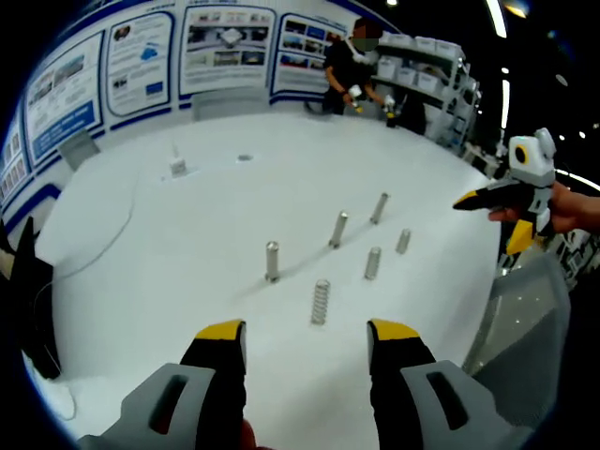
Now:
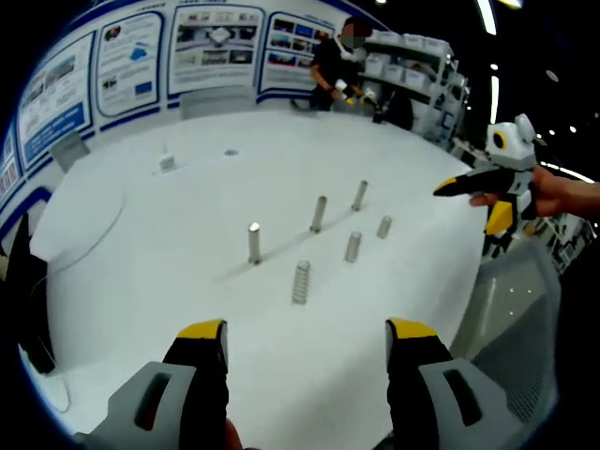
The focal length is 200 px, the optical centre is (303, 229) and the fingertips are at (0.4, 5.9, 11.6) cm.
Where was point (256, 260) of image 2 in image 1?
[273, 277]
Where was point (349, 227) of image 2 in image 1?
[368, 242]
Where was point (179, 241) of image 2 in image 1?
[191, 253]
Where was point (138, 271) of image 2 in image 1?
[147, 282]
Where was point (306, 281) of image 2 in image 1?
[325, 301]
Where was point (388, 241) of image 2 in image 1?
[407, 256]
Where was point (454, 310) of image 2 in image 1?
[468, 326]
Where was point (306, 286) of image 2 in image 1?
[325, 306]
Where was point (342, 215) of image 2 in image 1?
[361, 228]
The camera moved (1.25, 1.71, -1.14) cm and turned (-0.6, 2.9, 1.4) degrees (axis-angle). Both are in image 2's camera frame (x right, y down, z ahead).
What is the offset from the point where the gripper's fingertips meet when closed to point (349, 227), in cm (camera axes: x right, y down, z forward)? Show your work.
Same point in image 1: (368, 242)
Lens distortion: too large to triangulate
Estimated depth: about 31.5 cm
Right of the camera: about 7.4 cm
Down from the camera: about -0.3 cm
From the fingertips = (right, down, depth) - fingertips = (7.4, -0.3, 31.5) - (0.4, 5.9, 11.6) = (7.0, -6.2, 19.9) cm
Would the fingertips close on that exact spot? no
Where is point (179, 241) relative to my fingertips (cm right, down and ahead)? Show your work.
Same point in image 1: (191, 253)
Lens distortion: too large to triangulate
Estimated depth: about 24.0 cm
Right of the camera: about -17.3 cm
Down from the camera: about 1.7 cm
From the fingertips = (right, down, depth) - fingertips = (-17.3, 1.7, 24.0) - (0.4, 5.9, 11.6) = (-17.7, -4.2, 12.4) cm
Would the fingertips close on that exact spot? no
